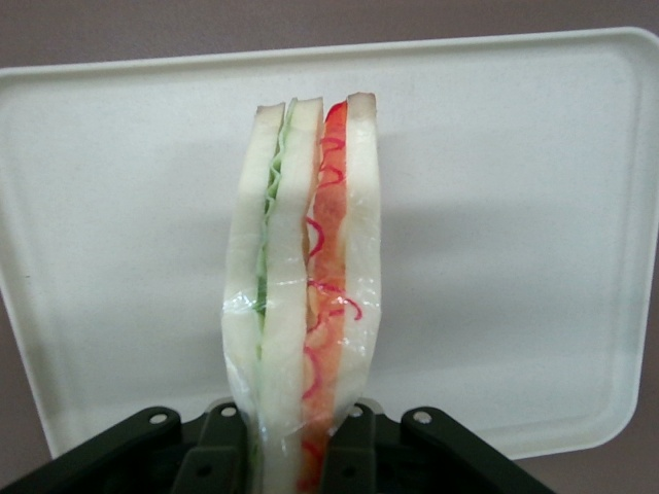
Q1. Can you tell how far point (386, 302) is from the camera in mm?
A1. 244 millimeters

Q2. Depth-wise, which is further back, point (280, 308) or point (36, 51)?
A2. point (36, 51)

Q3. What is the true 3D distance from point (386, 302) to point (356, 112) in mm?
A3. 136 millimeters

Q4. Range to point (292, 148) in mm?
A4. 129 millimeters

Q5. Estimate how far from the lens point (259, 340) is. Measure in mm.
A5. 107 millimeters

Q6. Give me the depth of point (165, 331). Measure in mm.
A6. 237 millimeters

